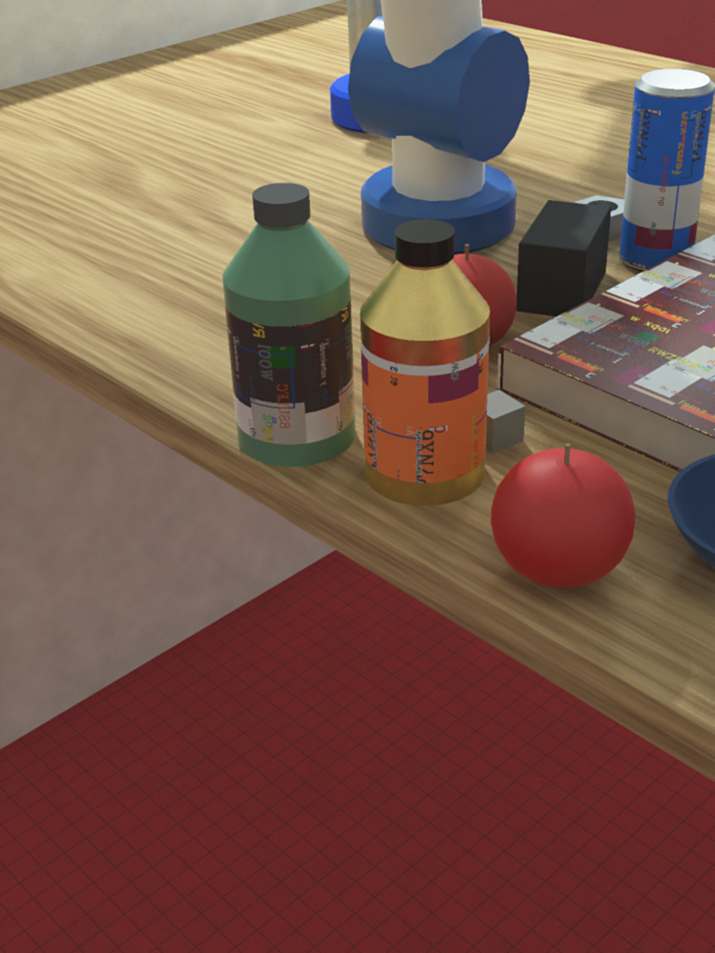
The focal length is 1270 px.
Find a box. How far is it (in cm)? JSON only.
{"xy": [562, 257], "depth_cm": 84.1}
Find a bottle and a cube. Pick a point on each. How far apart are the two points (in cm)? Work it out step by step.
Bottle: at (290, 335), depth ≈ 67.5 cm
Cube: at (504, 422), depth ≈ 72.0 cm
Offset in the image plane ≈ 12.7 cm
Depth offset = 72.0 - 67.5 = 4.5 cm
Straight-line distance = √(offset in the image plane² + depth offset²) = √(12.7² + 4.5²) = 13.5 cm
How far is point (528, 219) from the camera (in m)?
1.01
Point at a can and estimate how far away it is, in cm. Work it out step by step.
Position in the image: (665, 166)
Edges: (627, 166), (703, 176)
Size in pixels = √((703 - 627)² + (176 - 166)²) = 77 px
Actual size ≈ 5.2 cm
Depth = focal length × actual size / size in pixels = 1270 × 5.2 / 77 = 85.8 cm
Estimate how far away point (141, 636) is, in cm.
182.0
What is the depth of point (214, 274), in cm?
94.2
